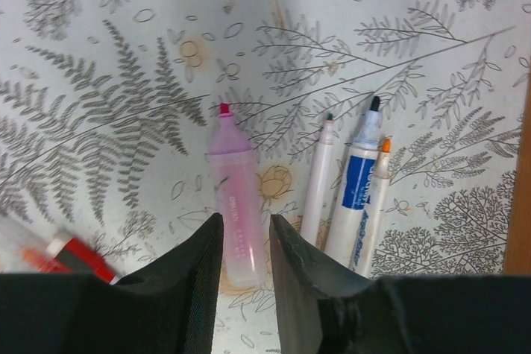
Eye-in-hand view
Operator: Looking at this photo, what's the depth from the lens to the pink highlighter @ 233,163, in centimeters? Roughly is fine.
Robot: 16 cm
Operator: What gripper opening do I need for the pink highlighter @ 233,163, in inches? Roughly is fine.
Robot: 1 in
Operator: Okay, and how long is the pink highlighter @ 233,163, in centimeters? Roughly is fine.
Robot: 10 cm
